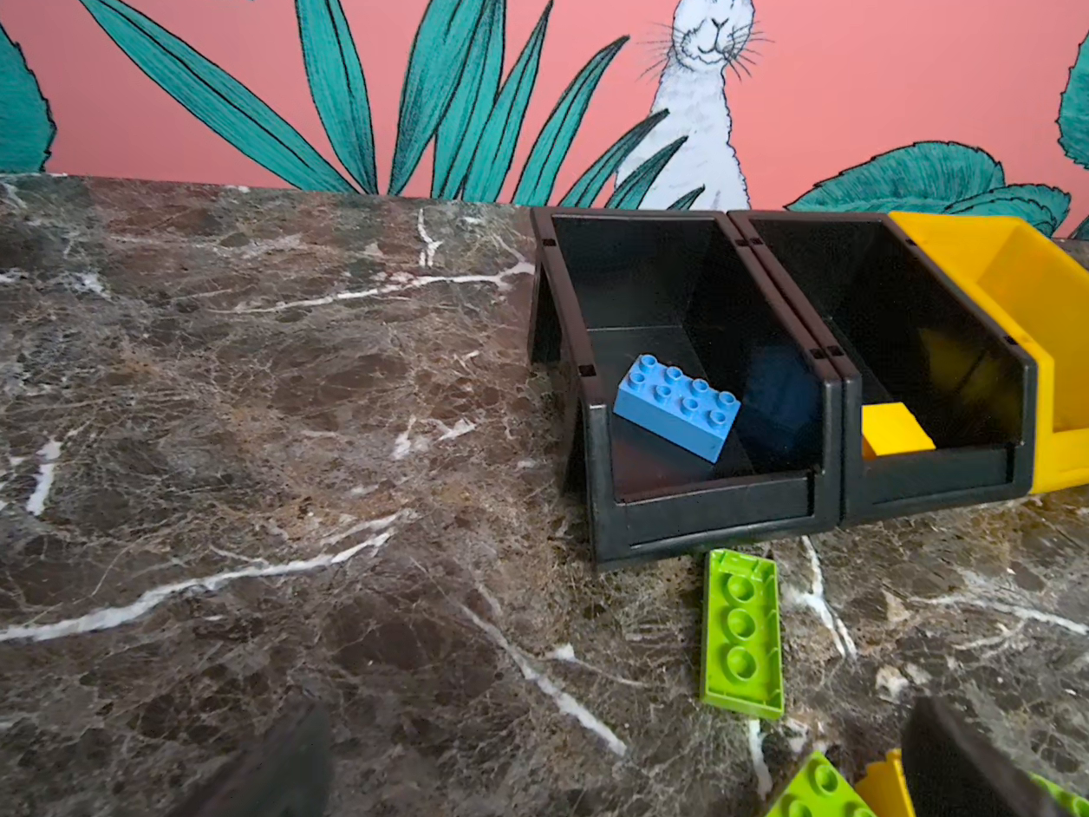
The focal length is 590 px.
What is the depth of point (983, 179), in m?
0.596
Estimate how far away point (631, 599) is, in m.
0.264
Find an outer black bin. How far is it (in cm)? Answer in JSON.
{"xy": [648, 283], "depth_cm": 36.8}
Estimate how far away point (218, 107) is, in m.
0.425
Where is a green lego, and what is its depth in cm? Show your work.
Pixel: (740, 626)
Edge pixels: (741, 712), (749, 556)
Size in pixels = √((749 - 741)² + (712 - 556)²) = 156 px
Real size ≈ 6.6 cm
Depth = focal length × real size / size in pixels = 590 × 6.6 / 156 = 25.0 cm
